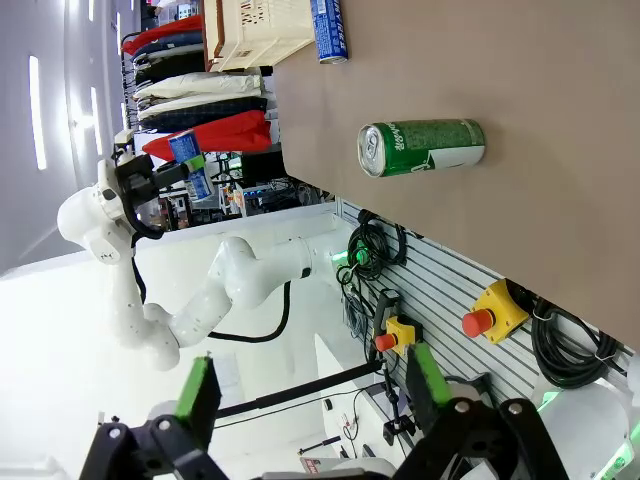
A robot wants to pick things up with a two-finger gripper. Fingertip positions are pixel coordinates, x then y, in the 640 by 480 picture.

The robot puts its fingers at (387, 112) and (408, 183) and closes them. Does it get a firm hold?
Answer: Yes

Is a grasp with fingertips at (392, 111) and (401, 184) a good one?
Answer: Yes

